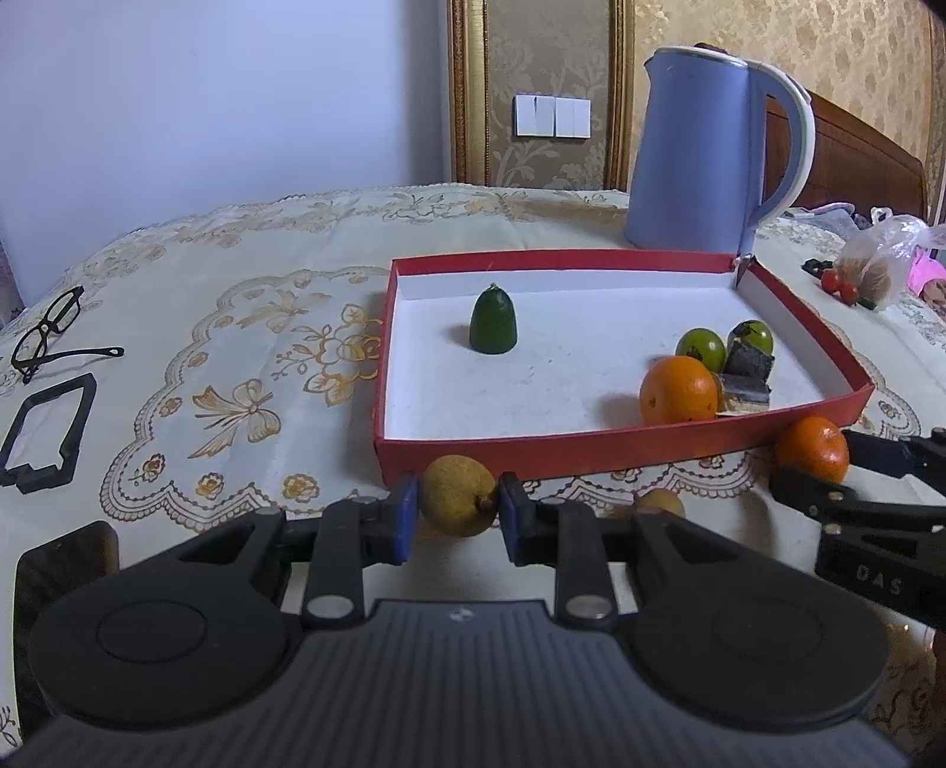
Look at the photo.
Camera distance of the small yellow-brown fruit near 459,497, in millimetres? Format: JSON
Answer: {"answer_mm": 131}
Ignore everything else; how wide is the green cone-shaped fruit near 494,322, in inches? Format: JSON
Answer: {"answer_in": 1.1}
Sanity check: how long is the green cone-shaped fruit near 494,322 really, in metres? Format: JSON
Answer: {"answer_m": 0.045}
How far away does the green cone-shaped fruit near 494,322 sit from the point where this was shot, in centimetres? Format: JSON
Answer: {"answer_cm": 26.7}
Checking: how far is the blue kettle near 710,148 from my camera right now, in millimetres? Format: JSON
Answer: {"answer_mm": 329}
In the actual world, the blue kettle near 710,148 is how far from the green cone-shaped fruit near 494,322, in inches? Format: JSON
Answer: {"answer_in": 11.5}
